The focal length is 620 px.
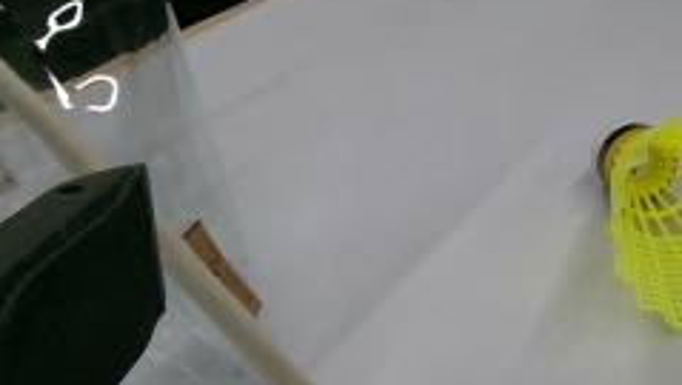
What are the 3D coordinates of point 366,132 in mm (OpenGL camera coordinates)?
(13, 29, -299)

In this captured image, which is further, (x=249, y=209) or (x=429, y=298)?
(x=249, y=209)

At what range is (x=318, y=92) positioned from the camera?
351 millimetres

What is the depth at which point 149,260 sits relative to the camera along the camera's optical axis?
9.2 centimetres

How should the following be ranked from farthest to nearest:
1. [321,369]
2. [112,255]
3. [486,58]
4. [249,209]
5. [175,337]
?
[486,58] → [249,209] → [175,337] → [321,369] → [112,255]

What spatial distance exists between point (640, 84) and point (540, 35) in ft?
0.282

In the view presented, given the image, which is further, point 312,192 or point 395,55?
point 395,55

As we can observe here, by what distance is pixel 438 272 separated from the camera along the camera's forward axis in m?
0.207

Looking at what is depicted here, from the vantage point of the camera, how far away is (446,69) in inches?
13.40

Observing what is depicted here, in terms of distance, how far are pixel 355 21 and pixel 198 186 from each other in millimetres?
203

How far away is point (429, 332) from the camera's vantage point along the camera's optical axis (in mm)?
186

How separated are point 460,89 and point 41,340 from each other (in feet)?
0.895

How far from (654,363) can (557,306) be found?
33 mm

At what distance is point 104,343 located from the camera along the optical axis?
8.1cm

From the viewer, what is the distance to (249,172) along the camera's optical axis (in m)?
0.292

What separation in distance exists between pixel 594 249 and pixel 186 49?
13.63 inches

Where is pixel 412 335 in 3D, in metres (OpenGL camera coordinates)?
(0.022, -0.043, -0.187)

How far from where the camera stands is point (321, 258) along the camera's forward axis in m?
0.228

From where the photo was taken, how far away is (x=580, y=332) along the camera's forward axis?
0.564 feet

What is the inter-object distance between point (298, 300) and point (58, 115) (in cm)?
9.7

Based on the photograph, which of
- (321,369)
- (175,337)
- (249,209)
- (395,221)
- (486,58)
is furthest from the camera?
(486,58)

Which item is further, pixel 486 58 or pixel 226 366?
pixel 486 58

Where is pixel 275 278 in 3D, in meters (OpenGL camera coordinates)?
(-0.022, -0.030, -0.224)
